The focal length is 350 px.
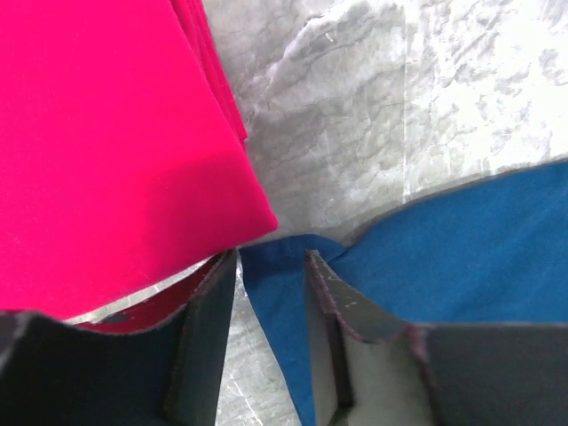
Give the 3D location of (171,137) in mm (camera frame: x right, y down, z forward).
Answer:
(-34, -24, 107)

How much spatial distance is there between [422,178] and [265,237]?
0.08m

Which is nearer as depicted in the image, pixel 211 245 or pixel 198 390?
pixel 198 390

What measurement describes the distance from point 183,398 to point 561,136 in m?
0.20

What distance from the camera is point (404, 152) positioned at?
0.16m

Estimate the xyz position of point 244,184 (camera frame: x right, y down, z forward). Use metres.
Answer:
(-0.012, -0.010, 0.112)

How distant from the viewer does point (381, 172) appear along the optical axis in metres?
0.17

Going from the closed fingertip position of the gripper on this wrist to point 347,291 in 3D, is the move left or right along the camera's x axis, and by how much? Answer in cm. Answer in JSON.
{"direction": "right", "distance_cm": 2.4}

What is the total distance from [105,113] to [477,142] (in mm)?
161

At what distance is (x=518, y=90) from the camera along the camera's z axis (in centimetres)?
16.1

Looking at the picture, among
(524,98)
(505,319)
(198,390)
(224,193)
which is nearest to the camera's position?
(198,390)

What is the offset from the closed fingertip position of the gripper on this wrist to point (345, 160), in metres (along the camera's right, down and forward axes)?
(0.035, -0.043, 0.014)

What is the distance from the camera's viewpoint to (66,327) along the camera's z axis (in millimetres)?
40

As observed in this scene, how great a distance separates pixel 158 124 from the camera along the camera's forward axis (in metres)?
0.11

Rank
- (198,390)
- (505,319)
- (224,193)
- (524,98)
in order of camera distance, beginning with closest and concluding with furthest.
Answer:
(198,390)
(224,193)
(524,98)
(505,319)

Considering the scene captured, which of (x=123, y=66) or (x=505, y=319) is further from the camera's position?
(x=505, y=319)

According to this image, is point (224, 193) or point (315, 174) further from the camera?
point (315, 174)

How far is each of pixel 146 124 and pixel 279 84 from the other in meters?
0.07

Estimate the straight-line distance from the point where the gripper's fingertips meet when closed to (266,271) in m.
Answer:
0.03

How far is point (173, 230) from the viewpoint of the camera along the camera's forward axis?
116 mm

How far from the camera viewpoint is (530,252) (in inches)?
7.22

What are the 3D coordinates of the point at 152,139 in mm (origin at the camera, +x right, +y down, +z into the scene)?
(-40, -23, 107)

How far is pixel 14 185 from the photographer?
0.356 ft

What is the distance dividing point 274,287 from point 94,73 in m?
0.12

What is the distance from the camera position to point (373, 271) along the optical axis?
17.7 centimetres

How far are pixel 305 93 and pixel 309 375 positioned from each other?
0.15m

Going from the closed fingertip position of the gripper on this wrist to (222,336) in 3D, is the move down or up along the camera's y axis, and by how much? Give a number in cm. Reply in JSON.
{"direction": "down", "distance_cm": 2.5}
